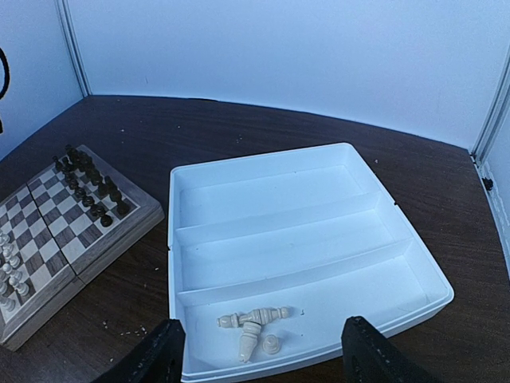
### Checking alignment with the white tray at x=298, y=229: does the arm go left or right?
right

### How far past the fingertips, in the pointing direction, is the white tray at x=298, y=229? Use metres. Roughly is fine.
0.22 metres

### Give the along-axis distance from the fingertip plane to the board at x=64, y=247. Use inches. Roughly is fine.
6 inches

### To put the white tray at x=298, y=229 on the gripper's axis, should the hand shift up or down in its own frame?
down

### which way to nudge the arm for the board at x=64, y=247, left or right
left

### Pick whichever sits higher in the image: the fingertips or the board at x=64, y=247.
the board at x=64, y=247

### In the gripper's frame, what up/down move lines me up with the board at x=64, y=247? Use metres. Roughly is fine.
0.09 metres down

